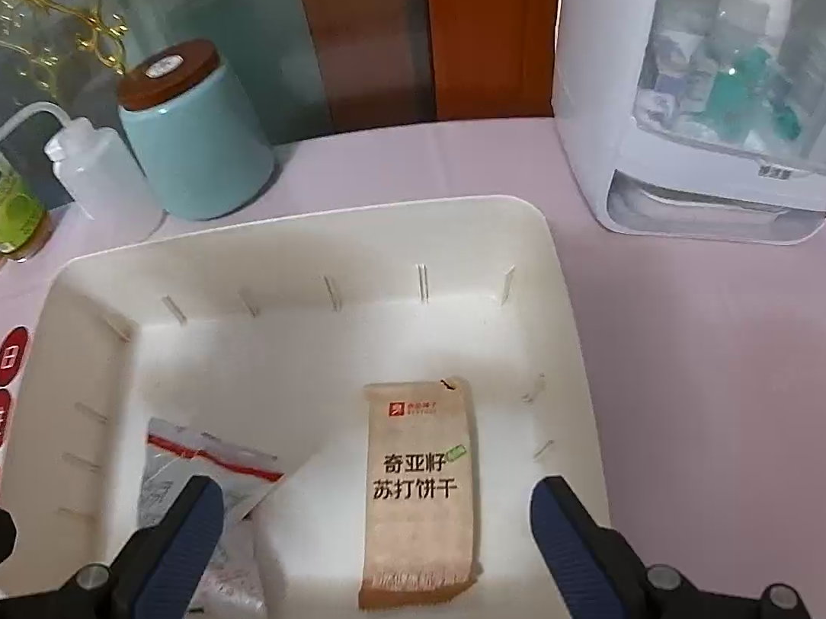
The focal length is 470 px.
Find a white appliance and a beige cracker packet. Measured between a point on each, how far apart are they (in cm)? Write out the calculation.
White appliance: pixel (749, 166), depth ~ 20.6 cm
Beige cracker packet: pixel (419, 444), depth ~ 25.3 cm
Difference across the image ~ 27.2 cm
Depth difference = 25.3 - 20.6 = 4.7 cm
Distance = sqrt(difference across the image**2 + depth difference**2) = sqrt(27.2**2 + 4.7**2) = 27.6 cm
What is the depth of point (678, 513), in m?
0.226
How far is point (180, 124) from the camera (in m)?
0.288
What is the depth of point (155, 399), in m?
0.305
